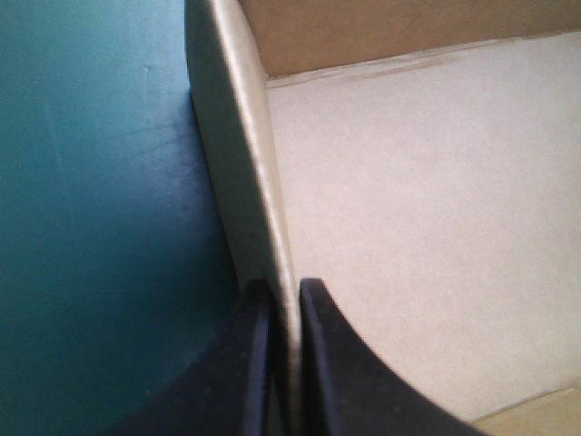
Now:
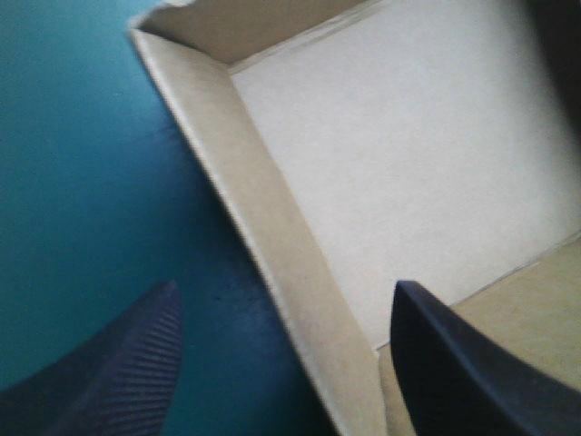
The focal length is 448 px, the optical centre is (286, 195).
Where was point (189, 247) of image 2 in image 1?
[175, 263]
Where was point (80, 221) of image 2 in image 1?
[30, 207]
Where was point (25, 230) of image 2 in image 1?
out of view
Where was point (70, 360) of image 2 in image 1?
on the gripper
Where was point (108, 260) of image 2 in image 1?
[61, 266]
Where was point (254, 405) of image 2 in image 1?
out of view
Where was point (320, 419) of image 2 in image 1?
out of view
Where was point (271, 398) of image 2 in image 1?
out of view
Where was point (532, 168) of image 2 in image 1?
out of view
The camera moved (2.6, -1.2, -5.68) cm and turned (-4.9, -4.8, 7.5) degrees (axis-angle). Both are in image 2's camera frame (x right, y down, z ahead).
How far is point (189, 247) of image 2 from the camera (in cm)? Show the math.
Match in image 1: (175, 263)
Lens distortion: small
Corrected for the turn = (175, 263) rotated by (4.9, 4.8, -7.5) degrees = (222, 235)
Shift in x = 222 - 189 = 33 px
Pixels from centre = 222 - 286 = -64 px
Depth = (focal length * move right - pixels from centre * move ahead) / shift = (448 * 2.6 - (-64) * (-5.68)) / 33 = (1164.8 - 363.52) / 33 = 801.28 / 33 = 24.3 cm
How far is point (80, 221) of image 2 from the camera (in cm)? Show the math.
Match in image 1: (30, 207)
Lens distortion: small
Corrected for the turn = (30, 207) rotated by (4.9, 4.8, -7.5) degrees = (79, 199)
Shift in y = 199 - 221 = -22 px
Pixels from centre = 199 - 195 = 4 px
Depth = (focal length * move down - pixels from centre * move ahead) / shift = (448 * (-1.2) - 4 * (-5.68)) / (-22) = (-537.6 - (-22.72)) / (-22) = -514.88 / (-22) = 23.4 cm
